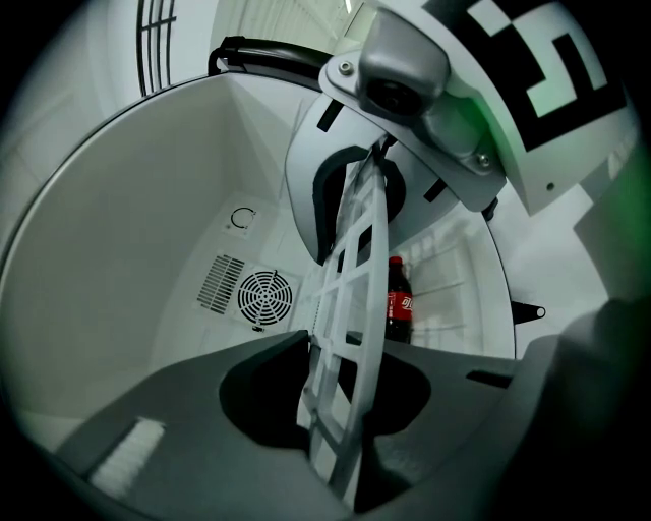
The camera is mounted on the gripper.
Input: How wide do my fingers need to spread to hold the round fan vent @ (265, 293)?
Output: 7.9 cm
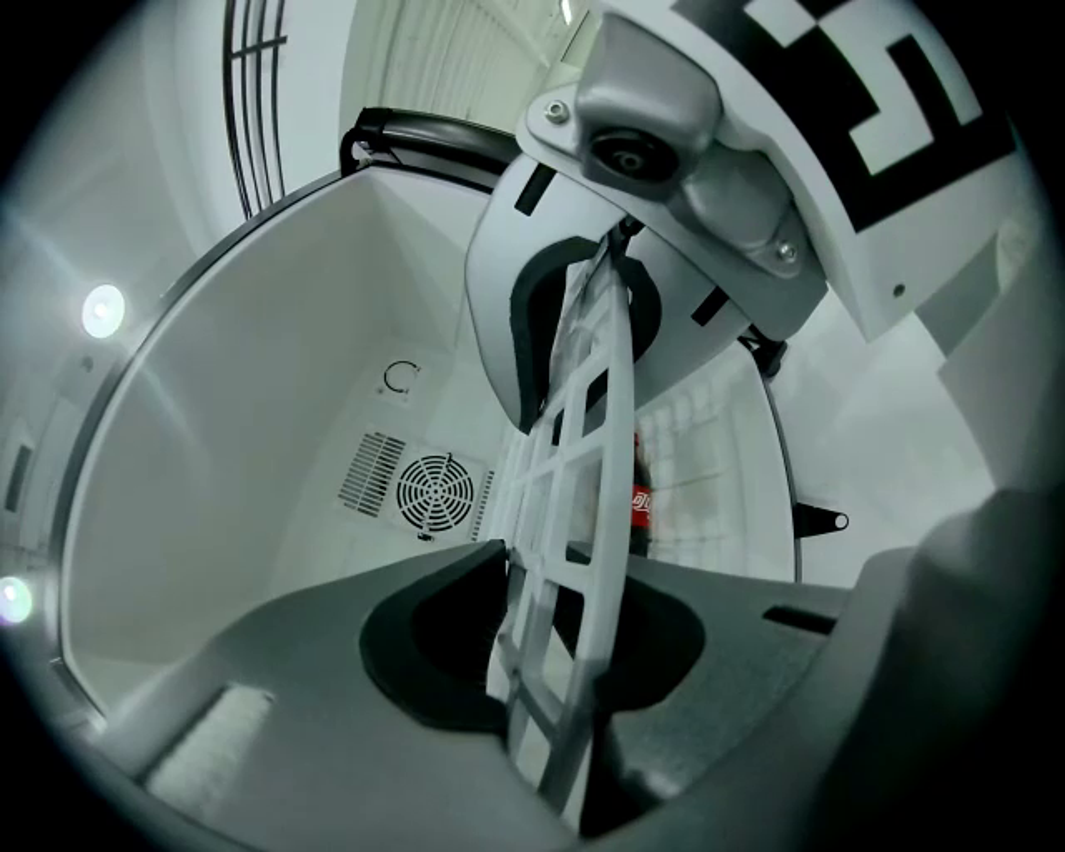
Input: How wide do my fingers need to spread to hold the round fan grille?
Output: 8.1 cm
